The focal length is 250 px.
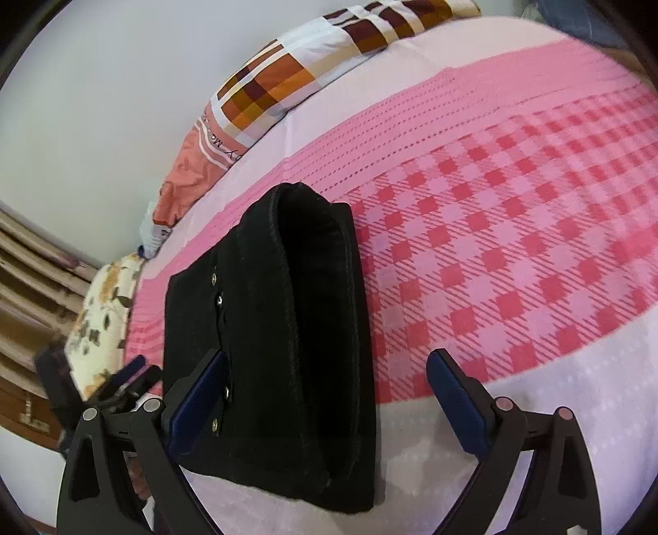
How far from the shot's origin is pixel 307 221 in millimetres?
139

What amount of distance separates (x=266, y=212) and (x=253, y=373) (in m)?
0.079

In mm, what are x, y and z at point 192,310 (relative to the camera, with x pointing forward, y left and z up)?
(212, 128, -29)

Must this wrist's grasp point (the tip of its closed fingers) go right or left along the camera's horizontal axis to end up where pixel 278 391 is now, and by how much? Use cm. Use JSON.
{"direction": "left", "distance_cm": 2.2}

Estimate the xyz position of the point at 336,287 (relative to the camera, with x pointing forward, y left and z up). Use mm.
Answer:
(142, -4, -5)

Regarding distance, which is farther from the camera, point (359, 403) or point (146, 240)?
point (146, 240)

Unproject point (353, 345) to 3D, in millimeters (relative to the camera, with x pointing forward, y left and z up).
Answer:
(129, -13, -35)

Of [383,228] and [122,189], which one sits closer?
[383,228]

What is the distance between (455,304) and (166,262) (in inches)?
24.12

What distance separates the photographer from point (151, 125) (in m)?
0.468

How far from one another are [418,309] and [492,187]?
0.300 ft

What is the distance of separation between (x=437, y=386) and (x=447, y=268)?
0.066 metres

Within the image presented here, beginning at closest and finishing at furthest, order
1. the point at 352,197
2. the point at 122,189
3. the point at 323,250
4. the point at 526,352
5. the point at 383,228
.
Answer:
the point at 526,352 < the point at 323,250 < the point at 383,228 < the point at 352,197 < the point at 122,189

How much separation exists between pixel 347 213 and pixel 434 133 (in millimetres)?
105

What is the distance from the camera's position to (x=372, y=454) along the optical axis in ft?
0.354

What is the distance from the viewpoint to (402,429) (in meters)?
0.110

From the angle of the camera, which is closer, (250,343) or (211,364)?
(211,364)

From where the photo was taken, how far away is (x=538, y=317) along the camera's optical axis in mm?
89

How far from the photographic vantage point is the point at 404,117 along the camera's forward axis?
0.200 m

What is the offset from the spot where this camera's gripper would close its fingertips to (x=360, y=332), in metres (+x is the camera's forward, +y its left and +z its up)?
(0.007, -0.017, 0.007)

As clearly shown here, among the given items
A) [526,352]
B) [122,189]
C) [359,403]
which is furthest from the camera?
[122,189]

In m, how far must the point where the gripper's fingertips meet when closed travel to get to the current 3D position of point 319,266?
0.047

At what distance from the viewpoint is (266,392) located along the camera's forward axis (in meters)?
0.103

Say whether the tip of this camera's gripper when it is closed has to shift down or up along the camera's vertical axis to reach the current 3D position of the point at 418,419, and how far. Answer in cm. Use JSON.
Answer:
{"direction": "down", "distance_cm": 3.5}

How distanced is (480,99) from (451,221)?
0.140 m

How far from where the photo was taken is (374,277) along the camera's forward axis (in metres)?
0.159

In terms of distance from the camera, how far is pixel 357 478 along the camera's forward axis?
10.2 cm
